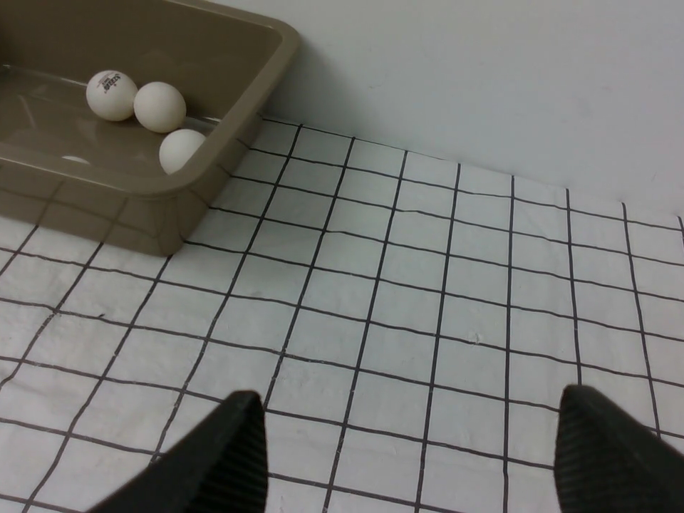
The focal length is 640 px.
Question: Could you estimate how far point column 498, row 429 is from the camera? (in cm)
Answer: 38.2 centimeters

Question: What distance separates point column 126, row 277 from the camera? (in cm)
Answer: 44.3 centimeters

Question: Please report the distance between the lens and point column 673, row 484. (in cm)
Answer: 7.9 centimeters

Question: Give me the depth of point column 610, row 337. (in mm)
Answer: 438 millimeters

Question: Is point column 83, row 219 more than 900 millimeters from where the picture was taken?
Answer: No

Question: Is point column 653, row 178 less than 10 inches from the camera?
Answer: No

